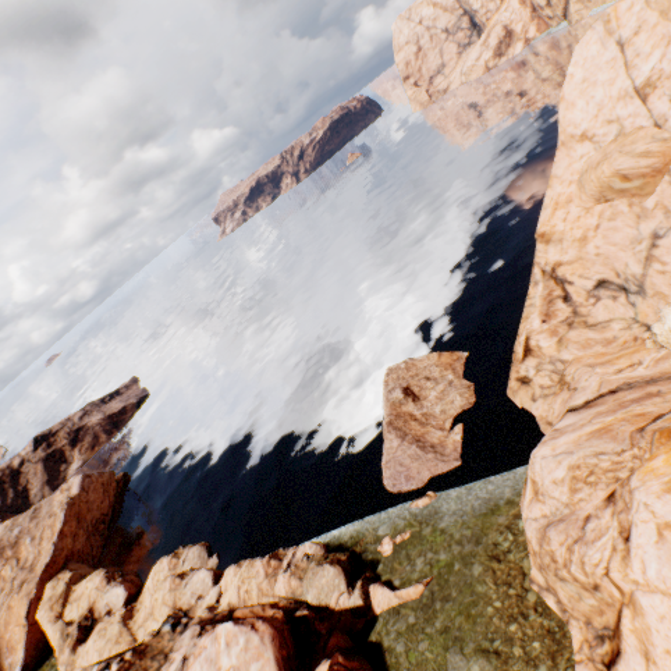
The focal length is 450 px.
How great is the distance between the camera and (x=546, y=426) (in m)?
31.0

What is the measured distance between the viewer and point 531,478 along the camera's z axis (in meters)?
23.9

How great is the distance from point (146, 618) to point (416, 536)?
24.3 metres

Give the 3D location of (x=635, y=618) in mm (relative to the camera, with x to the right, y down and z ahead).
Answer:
(9726, 9124, 15651)

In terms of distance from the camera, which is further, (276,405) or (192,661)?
(276,405)

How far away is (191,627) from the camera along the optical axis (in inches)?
1067

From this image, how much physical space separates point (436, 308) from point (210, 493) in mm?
33029

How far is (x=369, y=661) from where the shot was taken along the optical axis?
79.3 ft

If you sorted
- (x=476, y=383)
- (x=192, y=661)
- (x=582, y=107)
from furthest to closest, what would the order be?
(x=476, y=383)
(x=582, y=107)
(x=192, y=661)

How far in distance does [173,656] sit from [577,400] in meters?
26.6

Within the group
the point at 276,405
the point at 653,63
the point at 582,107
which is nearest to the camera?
the point at 653,63

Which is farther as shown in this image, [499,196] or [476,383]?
[499,196]

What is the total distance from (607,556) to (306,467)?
101 ft

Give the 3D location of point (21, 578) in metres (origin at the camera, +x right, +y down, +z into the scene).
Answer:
(-36.10, 27.63, 52.47)

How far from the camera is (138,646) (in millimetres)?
27224

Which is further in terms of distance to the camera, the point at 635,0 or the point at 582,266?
the point at 582,266

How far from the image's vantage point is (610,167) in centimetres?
2423

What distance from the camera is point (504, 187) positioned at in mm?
62493

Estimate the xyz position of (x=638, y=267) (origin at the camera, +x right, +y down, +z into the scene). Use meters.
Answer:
(17.64, -4.04, 26.36)

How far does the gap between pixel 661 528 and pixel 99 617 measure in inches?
1846

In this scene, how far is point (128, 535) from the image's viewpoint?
5646 cm

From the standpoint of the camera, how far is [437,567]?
26792 mm

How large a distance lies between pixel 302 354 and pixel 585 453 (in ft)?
149
